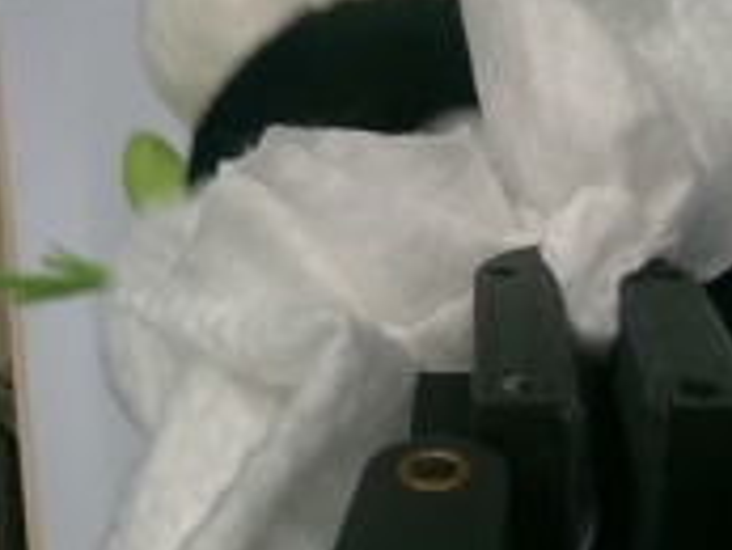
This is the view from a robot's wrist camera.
deeper of point (x=577, y=167) and point (x=247, y=200) ... point (x=247, y=200)
point (x=547, y=239) camera range (cm) ... 11
distance between point (x=577, y=167) and point (x=222, y=112) (cm) ... 8
camera range to point (x=222, y=112) (cm) ... 17
point (x=285, y=501) vs point (x=40, y=226) nearer camera ... point (x=285, y=501)
point (x=653, y=86) depth (cm) ... 11
